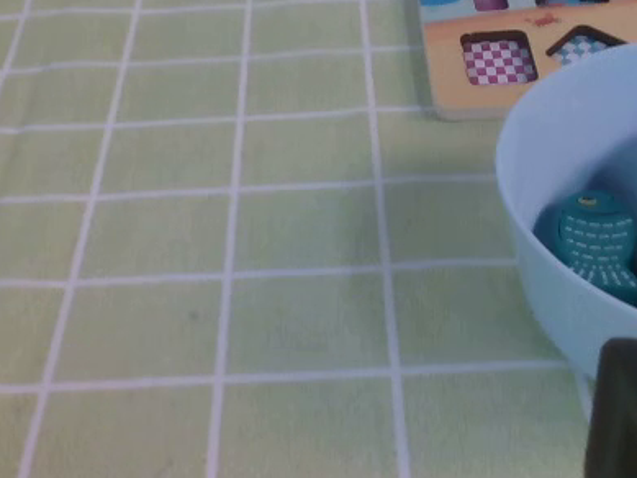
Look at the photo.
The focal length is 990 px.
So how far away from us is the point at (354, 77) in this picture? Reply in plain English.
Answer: Measured from the camera, the point at (354, 77) is 37.8 centimeters away.
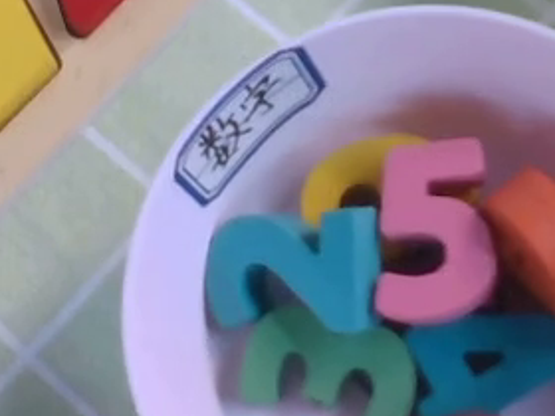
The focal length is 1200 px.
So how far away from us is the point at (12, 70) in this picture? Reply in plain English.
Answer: Measured from the camera, the point at (12, 70) is 29.4 centimeters away.
